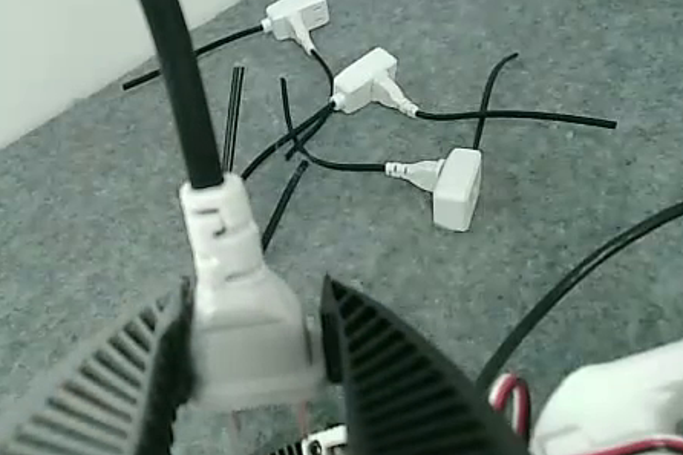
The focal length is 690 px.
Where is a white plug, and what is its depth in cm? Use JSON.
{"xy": [297, 13], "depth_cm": 57.5}
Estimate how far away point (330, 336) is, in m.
0.117
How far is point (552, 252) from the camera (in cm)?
40.9
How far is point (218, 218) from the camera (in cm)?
11.2
